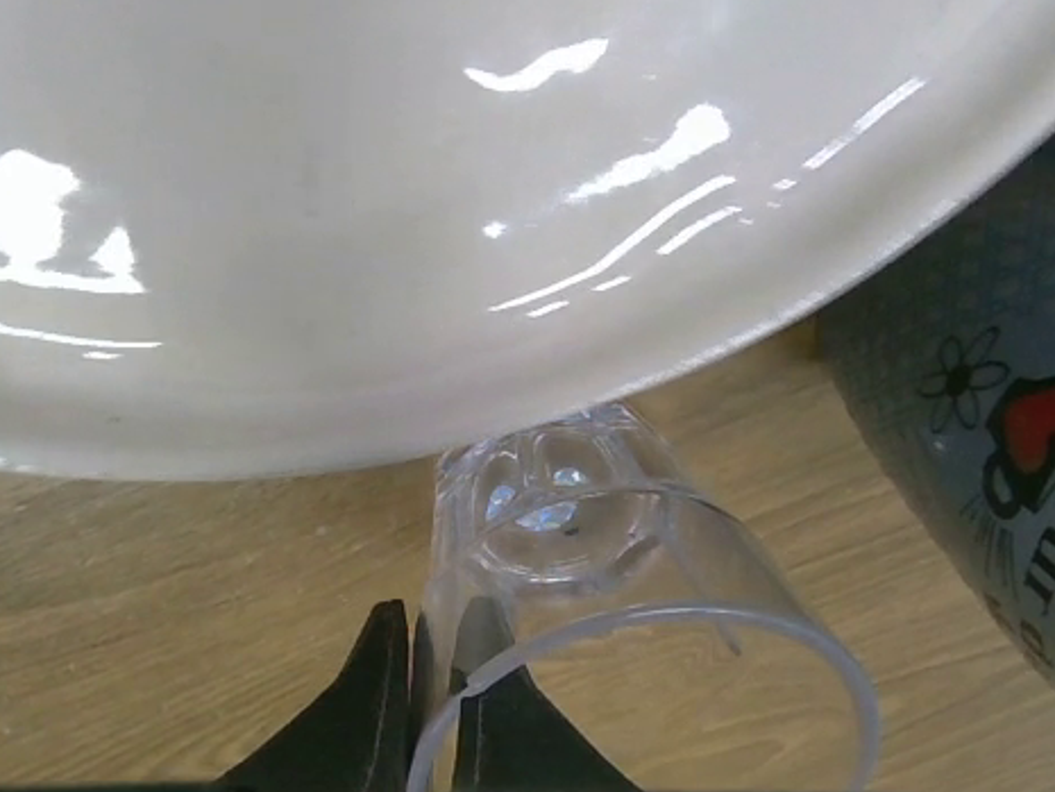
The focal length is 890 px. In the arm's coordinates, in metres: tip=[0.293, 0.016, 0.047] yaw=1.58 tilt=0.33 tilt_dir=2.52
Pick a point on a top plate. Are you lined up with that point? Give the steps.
Top plate: at (98, 218)
Where the gripper would land: (417, 511)
Gap right in the image ≈ -0.034 m
Gap up in the image ≈ 0.077 m
Image right, in the arm's axes = (cos(yaw), sin(yaw)) = (cos(1.58), sin(1.58)) = (-0.009, 1.000)
Image up, in the arm's axes = (-sin(yaw), cos(yaw)) = (-1.000, -0.009)
Move = gap right · image right + gap up · image up = -0.034 · (-0.009, 1.000) + 0.077 · (-1.000, -0.009) = (-0.077, -0.035) m
Target = tip + move = (0.293, 0.016) + (-0.077, -0.035) = (0.216, -0.019) m
Length of the move = √((-0.077)² + (-0.035)²) = 0.085 m
Lined up (within 0.02 m)? 0.085 ≥ 0.02, so no
